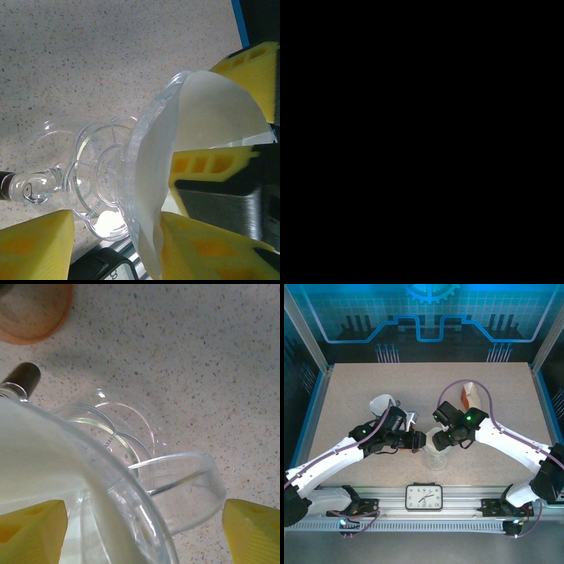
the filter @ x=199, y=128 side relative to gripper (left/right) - Right.
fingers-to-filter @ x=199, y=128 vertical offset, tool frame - Up by 1.5 centimetres.
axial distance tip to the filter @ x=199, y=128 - 6.3 centimetres.
